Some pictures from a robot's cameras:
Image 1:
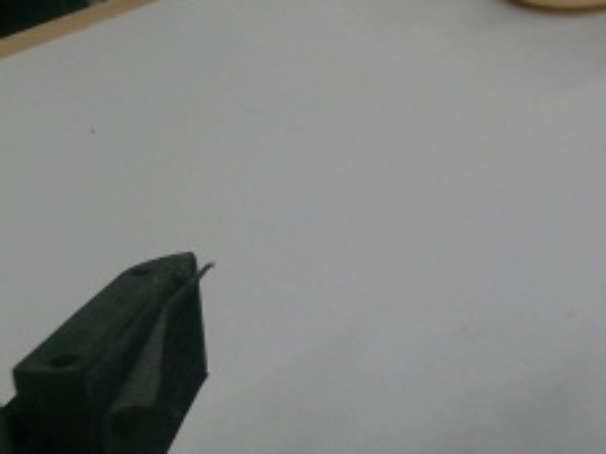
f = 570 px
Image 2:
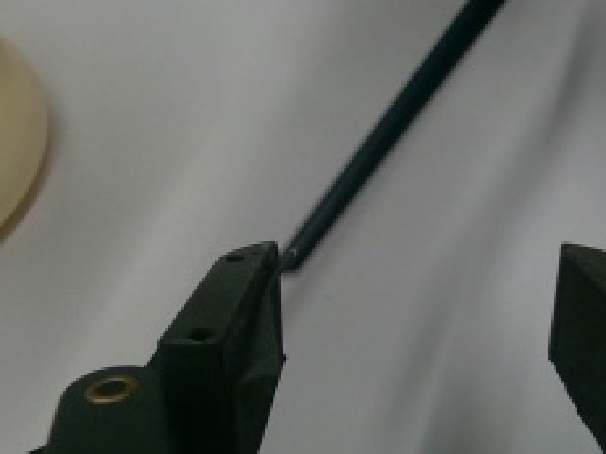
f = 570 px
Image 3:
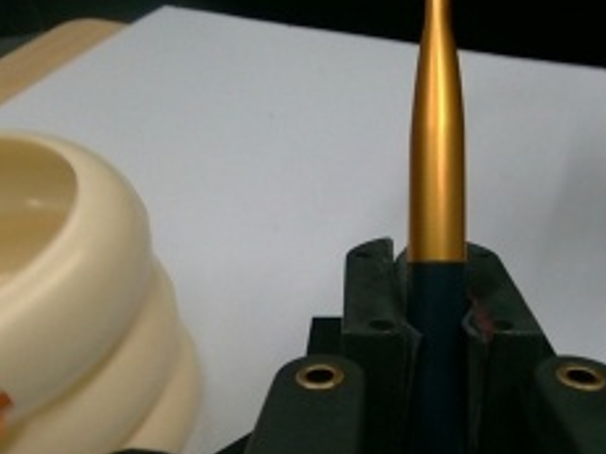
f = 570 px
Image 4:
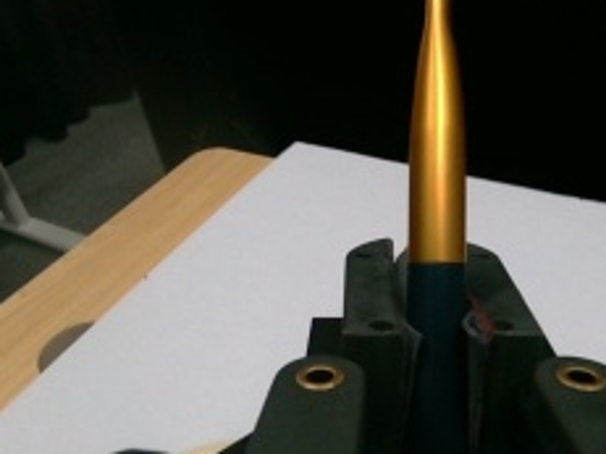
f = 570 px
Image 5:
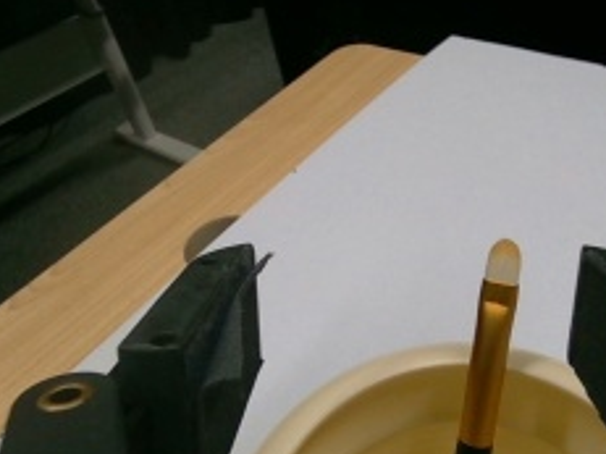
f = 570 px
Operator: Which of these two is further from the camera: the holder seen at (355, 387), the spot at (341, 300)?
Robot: spot at (341, 300)
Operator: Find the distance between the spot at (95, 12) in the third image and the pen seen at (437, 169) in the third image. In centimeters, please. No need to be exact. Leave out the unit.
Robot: 117
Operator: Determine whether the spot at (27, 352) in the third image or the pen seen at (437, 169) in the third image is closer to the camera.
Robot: pen seen at (437, 169) in the third image
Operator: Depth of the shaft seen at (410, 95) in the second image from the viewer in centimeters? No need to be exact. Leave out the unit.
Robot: 19
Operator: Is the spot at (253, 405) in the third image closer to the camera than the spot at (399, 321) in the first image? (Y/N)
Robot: N
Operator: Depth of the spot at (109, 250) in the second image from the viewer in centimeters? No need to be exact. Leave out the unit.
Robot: 18
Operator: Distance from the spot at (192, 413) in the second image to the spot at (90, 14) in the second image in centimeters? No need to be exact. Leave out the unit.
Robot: 21
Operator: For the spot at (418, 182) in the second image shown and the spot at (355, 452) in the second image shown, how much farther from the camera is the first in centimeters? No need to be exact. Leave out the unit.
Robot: 4
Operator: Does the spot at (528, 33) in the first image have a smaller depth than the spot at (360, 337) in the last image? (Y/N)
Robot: N
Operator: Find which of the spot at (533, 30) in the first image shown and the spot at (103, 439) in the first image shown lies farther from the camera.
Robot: spot at (533, 30) in the first image shown
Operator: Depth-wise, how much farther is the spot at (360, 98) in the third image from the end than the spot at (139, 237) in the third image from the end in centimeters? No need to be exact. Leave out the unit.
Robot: 22
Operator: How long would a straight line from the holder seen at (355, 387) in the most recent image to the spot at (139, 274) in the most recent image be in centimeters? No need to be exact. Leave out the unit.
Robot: 25
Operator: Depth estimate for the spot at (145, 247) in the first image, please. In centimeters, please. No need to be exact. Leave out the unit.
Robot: 23
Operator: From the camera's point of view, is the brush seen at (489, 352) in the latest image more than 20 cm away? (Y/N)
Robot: N
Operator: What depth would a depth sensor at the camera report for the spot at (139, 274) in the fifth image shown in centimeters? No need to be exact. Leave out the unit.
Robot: 35
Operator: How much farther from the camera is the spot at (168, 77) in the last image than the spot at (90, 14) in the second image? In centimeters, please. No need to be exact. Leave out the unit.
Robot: 181
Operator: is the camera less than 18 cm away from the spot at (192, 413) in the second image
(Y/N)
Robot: Y
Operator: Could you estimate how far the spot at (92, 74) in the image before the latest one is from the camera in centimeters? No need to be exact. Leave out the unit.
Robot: 221
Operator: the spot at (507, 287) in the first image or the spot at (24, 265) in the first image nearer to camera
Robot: spot at (507, 287) in the first image
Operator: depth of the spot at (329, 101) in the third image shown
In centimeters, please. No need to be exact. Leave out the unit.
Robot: 38
